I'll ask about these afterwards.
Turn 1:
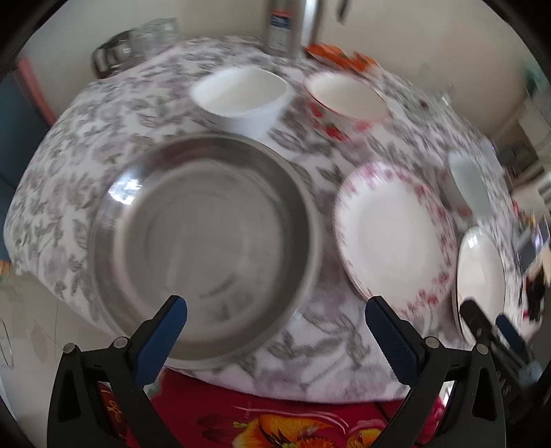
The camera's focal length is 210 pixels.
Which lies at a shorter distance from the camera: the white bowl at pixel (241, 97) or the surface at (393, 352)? The nearer one is the surface at (393, 352).
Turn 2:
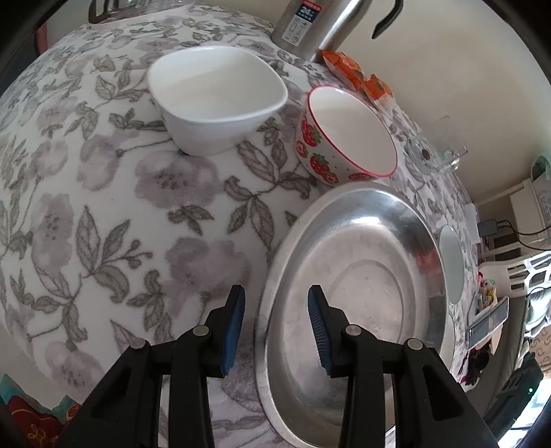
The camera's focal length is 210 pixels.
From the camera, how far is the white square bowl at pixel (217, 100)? That's 190 millimeters.
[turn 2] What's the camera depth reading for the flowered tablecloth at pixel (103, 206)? The camera is 130 millimeters from the flowered tablecloth at pixel (103, 206).
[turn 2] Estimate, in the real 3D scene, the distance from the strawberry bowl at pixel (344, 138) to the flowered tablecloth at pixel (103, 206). Estimated: 280 millimeters.
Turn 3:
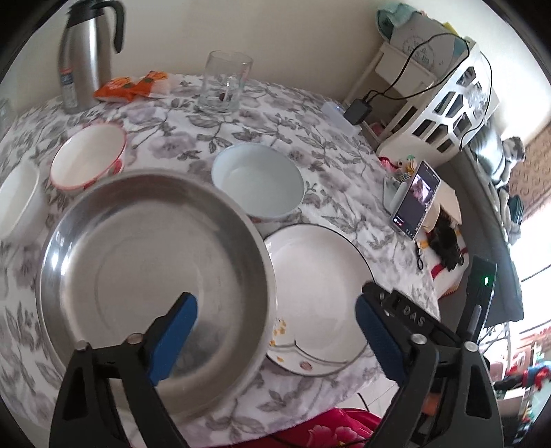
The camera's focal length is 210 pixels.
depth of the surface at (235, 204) Around 204 millimeters.
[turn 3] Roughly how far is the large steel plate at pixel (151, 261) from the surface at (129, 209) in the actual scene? Best guess: 64 millimeters.
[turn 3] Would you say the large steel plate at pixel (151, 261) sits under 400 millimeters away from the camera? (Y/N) Y
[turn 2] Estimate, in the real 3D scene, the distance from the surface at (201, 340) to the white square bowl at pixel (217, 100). I'd say 226 millimeters.
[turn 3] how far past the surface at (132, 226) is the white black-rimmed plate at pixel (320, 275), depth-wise Just about 88 millimeters.
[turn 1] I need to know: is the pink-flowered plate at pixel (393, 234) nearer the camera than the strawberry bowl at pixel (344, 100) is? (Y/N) Y
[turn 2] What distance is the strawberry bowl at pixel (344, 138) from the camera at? Estimated at 246 millimeters.
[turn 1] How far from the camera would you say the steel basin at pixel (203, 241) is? I'd estimate 204 millimeters.
